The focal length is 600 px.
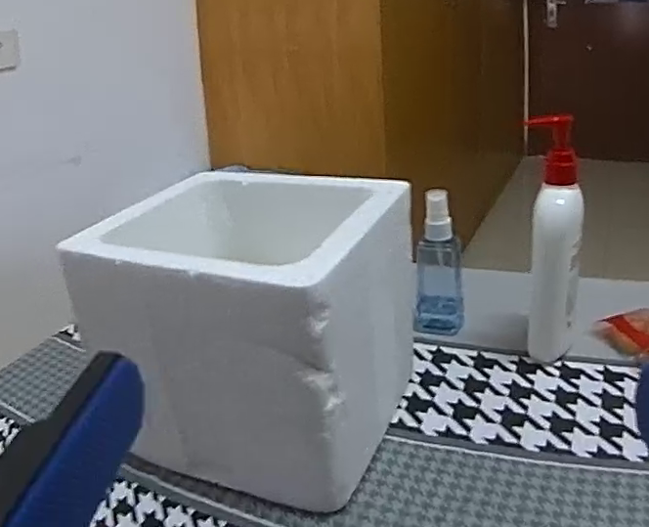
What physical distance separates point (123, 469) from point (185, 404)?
9.5cm

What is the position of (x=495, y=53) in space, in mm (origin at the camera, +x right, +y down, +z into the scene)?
(828, -1021, 2719)

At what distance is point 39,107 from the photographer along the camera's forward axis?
1.25m

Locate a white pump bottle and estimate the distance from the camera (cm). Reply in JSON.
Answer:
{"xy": [556, 243], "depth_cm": 43.2}

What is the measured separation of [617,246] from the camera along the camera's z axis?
2409 millimetres

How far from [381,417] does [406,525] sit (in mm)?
87

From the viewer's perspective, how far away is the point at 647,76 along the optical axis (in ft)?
10.71

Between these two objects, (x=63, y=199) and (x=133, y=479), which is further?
(x=63, y=199)

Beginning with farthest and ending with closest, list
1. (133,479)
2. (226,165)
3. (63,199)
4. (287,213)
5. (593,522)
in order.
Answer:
(226,165)
(63,199)
(287,213)
(133,479)
(593,522)

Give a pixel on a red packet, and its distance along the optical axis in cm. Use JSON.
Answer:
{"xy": [646, 330], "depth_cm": 44.6}

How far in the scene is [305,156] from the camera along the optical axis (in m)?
1.70

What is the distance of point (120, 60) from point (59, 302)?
2.096ft

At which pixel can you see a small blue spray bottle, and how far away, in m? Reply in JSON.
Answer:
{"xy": [439, 269], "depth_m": 0.514}

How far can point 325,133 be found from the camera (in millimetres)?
1636

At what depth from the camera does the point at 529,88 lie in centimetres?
365.8

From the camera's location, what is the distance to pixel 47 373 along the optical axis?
507 millimetres

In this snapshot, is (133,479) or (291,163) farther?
(291,163)

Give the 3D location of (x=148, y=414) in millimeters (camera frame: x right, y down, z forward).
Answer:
(-115, 99, 371)

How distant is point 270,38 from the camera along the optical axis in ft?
5.24

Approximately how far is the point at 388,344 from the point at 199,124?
1523 mm
